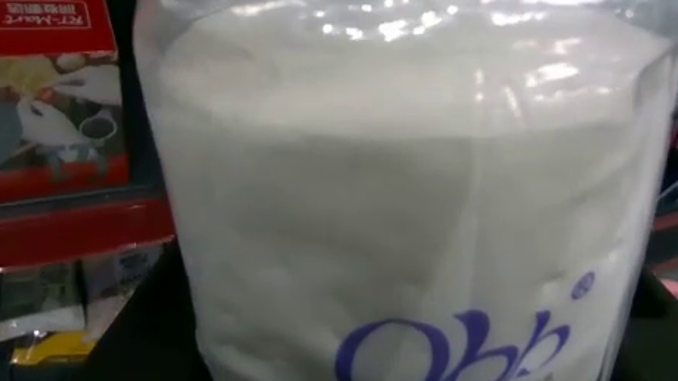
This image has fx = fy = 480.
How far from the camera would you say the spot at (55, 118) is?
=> 0.285 m
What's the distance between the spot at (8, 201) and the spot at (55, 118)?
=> 0.074 m
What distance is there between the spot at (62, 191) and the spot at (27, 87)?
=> 0.086 m
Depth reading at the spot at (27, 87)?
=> 0.262 m
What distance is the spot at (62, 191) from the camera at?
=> 0.326 m
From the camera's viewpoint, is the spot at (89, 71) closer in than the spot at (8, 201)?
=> Yes
